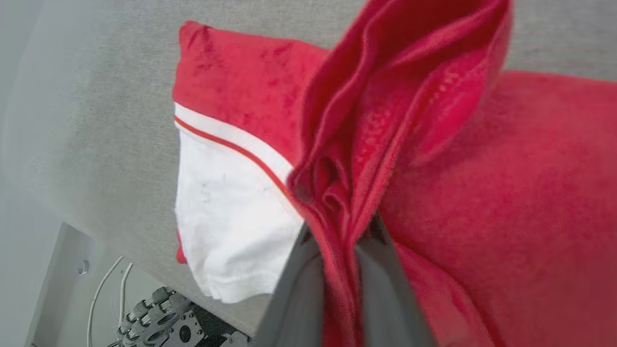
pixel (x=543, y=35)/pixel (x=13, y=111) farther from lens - Pixel (x=13, y=111).
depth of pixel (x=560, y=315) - 13.0 centimeters.
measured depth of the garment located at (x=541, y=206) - 13.6 centimeters.
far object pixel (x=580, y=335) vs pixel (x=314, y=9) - Pixel (x=314, y=9).
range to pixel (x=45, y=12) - 45.9 centimeters.
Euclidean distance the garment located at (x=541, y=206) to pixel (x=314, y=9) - 18.6 centimeters.
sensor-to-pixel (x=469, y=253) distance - 14.9 centimeters.
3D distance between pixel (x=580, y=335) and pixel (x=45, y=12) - 65.5 centimeters.
